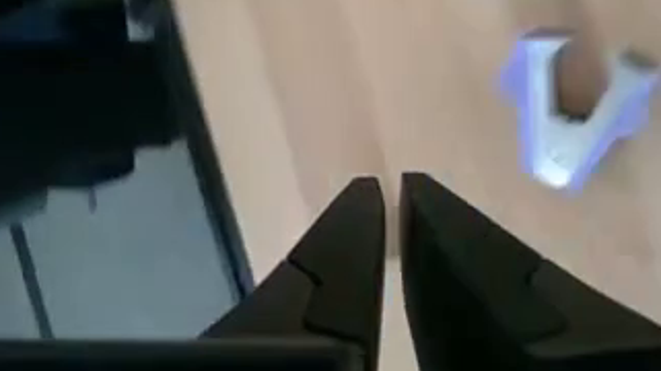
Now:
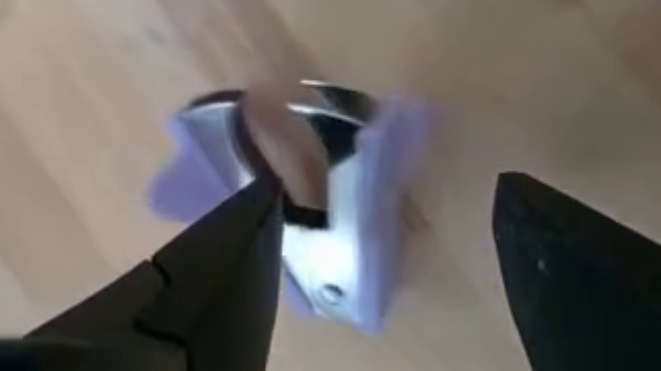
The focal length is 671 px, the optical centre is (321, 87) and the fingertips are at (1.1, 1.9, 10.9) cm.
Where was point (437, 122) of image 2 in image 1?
out of view
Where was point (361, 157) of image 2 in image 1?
[638, 90]
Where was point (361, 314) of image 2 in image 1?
[574, 177]
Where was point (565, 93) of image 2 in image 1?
out of view
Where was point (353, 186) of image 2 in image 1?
[615, 104]
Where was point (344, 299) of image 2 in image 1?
[565, 167]
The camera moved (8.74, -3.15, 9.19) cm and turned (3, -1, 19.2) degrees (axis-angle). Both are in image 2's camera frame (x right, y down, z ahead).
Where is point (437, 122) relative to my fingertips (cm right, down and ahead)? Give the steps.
Match in image 1: out of view, so can't triangulate
Depth by eye ≈ 12.2 cm
Right of the camera = (x − centre x) × depth / focal length = (437 − 321) × 12.2 / 671 = 2.1 cm
Down from the camera = (y − centre y) × depth / focal length = (122 − 87) × 12.2 / 671 = 0.6 cm
Offset = (right, down, depth) − fingertips = (2.1, 0.6, 12.2) − (1.1, 1.9, 10.9) = (1.0, -1.3, 1.3) cm
Would closing now pinch that exact spot? no
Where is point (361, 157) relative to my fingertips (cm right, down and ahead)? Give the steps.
Match in image 1: (638, 90)
Lens distortion: small
Corrected for the turn = (638, 90) rotated by (-3, 1, -19.2) degrees = (640, 18)
Disparity in x = 640 − 361 = 279 px
Pixels from centre = 640 − 321 = 319 px
Depth = (focal length × move right − pixels from centre × move ahead) / disparity = (671 × 8.74 − 319 × 9.19) / 279 = (5864.54 − 2931.61) / 279 = 2932.93 / 279 = 10.5 cm
Right of the camera = (x − centre x) × depth / focal length = (361 − 321) × 10.5 / 671 = 0.6 cm
Down from the camera = (y − centre y) × depth / focal length = (157 − 87) × 10.5 / 671 = 1.1 cm
Offset = (right, down, depth) − fingertips = (0.6, 1.1, 10.5) − (1.1, 1.9, 10.9) = (-0.5, -0.8, -0.4) cm
Would closing now pinch that exact spot? yes
